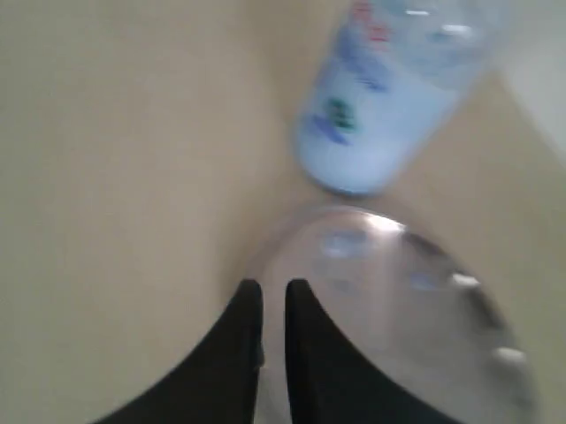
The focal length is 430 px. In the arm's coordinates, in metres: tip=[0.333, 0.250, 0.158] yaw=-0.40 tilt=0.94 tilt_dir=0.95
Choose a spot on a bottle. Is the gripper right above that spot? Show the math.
Bottle: pixel (405, 59)
Spot straight below the gripper: (185, 394)
Error right in the image ≈ 0.080 m
Error up in the image ≈ 0.157 m
Image right, in the arm's axes = (cos(yaw), sin(yaw)) = (cos(-0.40), sin(-0.40)) = (0.921, -0.389)
Image up, in the arm's axes = (-sin(yaw), cos(yaw)) = (0.389, 0.921)
Move = error right × image right + error up × image up = 0.080 × (0.921, -0.389) + 0.157 × (0.389, 0.921) = (0.135, 0.113) m
Target = tip + move = (0.333, 0.250) + (0.135, 0.113) = (0.468, 0.363) m
Distance to move = √(0.135² + 0.113²) = 0.176 m
Lined up (within 0.02 m)? 0.176 ≥ 0.02, so no
